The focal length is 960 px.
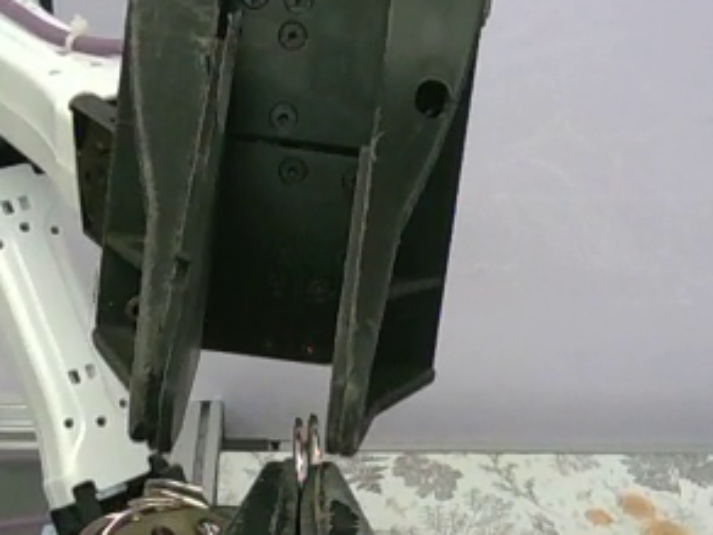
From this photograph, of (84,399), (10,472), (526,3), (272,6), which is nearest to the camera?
(272,6)

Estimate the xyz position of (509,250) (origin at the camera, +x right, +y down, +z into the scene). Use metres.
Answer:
(0.130, -0.013, 0.837)

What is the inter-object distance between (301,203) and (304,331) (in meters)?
0.030

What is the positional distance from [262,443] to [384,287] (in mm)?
722

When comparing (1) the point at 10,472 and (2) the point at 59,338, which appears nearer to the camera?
(2) the point at 59,338

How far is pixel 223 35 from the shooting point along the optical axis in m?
0.198

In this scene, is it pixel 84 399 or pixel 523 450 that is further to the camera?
pixel 523 450

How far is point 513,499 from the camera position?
783 mm

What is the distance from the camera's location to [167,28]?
19.5 cm

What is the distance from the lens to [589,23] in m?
0.759

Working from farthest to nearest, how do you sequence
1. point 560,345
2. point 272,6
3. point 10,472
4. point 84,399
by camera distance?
point 560,345, point 10,472, point 84,399, point 272,6

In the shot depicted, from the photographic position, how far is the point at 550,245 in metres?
0.837

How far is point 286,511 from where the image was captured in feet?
0.386

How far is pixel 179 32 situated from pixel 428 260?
0.238ft

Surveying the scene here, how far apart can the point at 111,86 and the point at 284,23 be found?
196 mm

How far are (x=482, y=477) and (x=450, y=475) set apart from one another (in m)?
0.027

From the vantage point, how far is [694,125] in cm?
80.0

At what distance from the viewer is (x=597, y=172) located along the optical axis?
0.812 metres

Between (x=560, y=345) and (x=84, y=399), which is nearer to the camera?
(x=84, y=399)

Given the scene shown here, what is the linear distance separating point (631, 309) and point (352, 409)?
754mm

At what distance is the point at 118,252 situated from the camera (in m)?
0.215

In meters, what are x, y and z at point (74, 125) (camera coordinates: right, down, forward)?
(-0.112, -0.056, 0.379)

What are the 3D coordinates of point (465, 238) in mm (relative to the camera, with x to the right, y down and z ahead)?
(92, -24, 830)
